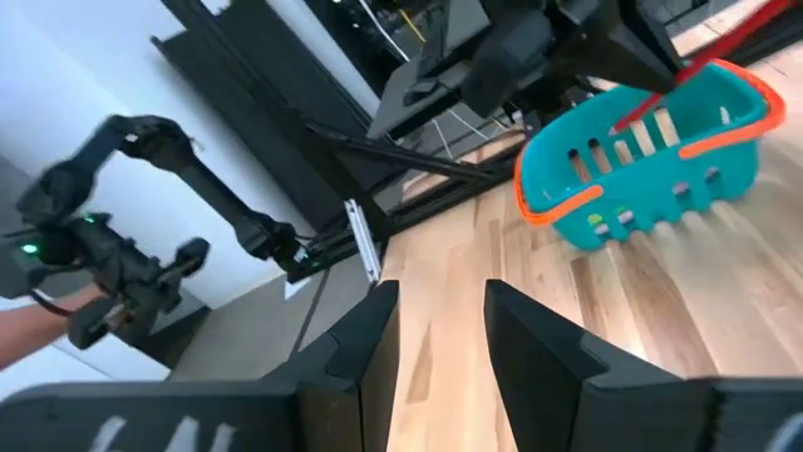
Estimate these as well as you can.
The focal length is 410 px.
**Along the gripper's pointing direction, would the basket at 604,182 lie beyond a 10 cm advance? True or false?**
True.

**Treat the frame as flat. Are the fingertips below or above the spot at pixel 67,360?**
Above.

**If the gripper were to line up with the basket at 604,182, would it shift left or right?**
right

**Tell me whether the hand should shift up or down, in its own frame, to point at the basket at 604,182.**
Down.

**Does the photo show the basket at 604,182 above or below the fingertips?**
Above.

